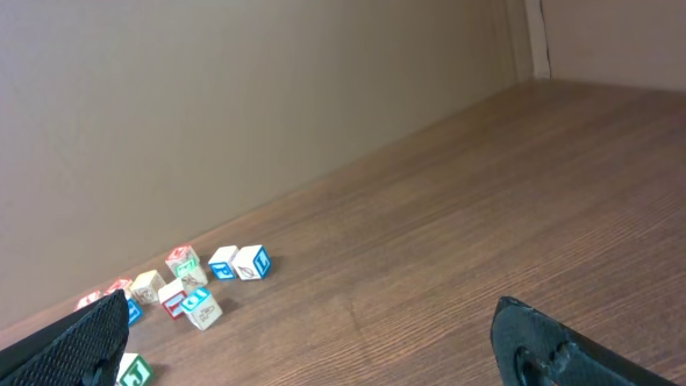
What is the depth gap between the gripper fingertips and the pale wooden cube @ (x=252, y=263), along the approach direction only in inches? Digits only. 11.6
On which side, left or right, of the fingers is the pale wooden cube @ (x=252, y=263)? left
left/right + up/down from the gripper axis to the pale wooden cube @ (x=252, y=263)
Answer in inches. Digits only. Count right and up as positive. -2.8, -8.3
